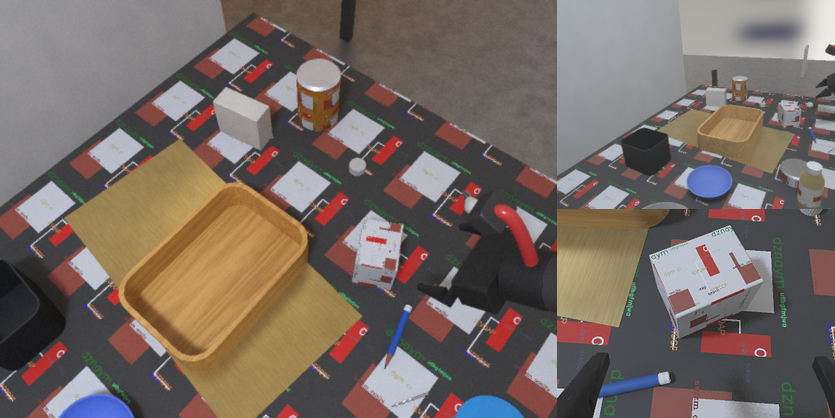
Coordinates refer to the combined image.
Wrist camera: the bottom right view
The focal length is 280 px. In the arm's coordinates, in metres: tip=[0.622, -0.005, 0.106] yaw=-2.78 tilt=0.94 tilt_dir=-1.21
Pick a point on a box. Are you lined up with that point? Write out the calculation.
Box: at (705, 279)
Spot straight below the gripper: (700, 381)
Gap right in the image ≈ 0.001 m
Gap up in the image ≈ 0.069 m
Image right, in the arm's axes = (cos(yaw), sin(yaw)) = (cos(-2.78), sin(-2.78)) = (-0.935, -0.354)
Image up, in the arm's axes = (-sin(yaw), cos(yaw)) = (0.354, -0.935)
Move = gap right × image right + gap up × image up = 0.001 × (-0.935, -0.354) + 0.069 × (0.354, -0.935) = (0.023, -0.065) m
New position = tip + move = (0.622, -0.005) + (0.023, -0.065) = (0.645, -0.070) m
Length of the move = √(0.023² + (-0.065)²) = 0.069 m
Lined up (within 0.02 m)? 0.069 ≥ 0.02, so no
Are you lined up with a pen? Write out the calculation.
Pen: at (634, 384)
Spot straight below the gripper: (700, 381)
Gap right in the image ≈ -0.057 m
Gap up in the image ≈ -0.004 m
Image right, in the arm's axes = (cos(yaw), sin(yaw)) = (cos(-2.78), sin(-2.78)) = (-0.935, -0.354)
Image up, in the arm's axes = (-sin(yaw), cos(yaw)) = (0.354, -0.935)
Move = gap right × image right + gap up × image up = -0.057 × (-0.935, -0.354) + (-0.004) × (0.354, -0.935) = (0.052, 0.024) m
New position = tip + move = (0.622, -0.005) + (0.052, 0.024) = (0.674, 0.019) m
Length of the move = √(0.052² + 0.024²) = 0.057 m
Lined up (within 0.02 m)? 0.057 ≥ 0.02, so no
